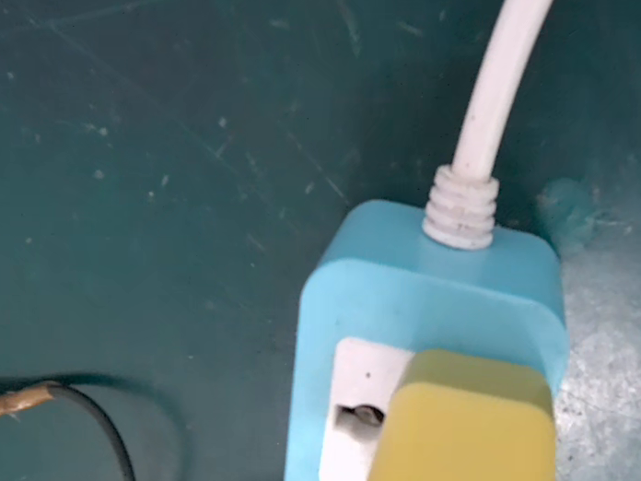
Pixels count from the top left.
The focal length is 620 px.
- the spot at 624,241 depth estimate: 0.126 m
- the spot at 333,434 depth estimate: 0.116 m
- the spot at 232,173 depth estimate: 0.145 m
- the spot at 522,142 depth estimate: 0.126 m
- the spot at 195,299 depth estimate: 0.157 m
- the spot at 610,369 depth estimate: 0.135 m
